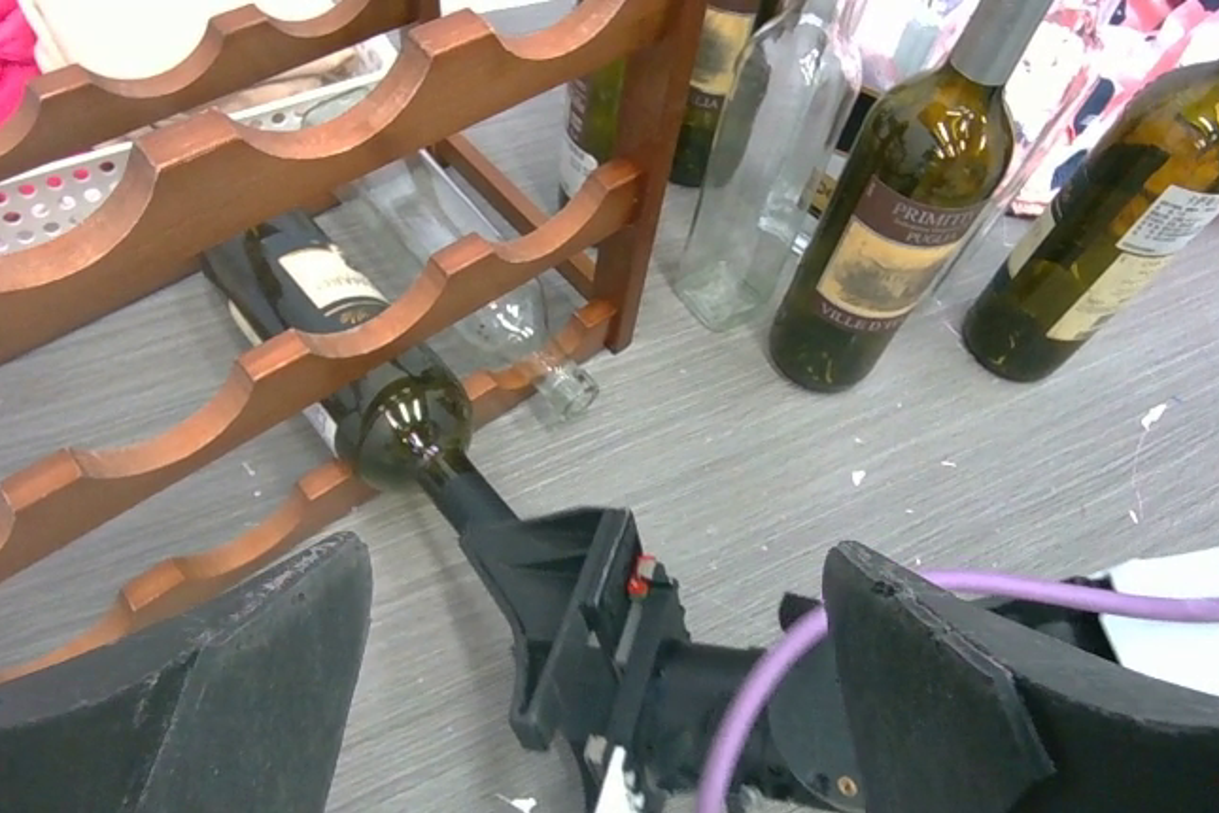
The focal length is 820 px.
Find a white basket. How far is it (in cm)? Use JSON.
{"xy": [27, 208], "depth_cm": 47.4}
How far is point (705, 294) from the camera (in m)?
0.54
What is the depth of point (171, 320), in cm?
51.6
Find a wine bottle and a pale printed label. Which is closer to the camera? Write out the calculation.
Wine bottle: pixel (1172, 161), depth: about 41.3 cm
Pale printed label: pixel (1134, 269), depth: about 46.5 cm
Depths: 41.3 < 46.5
Closer to the camera: wine bottle
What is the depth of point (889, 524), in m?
0.50
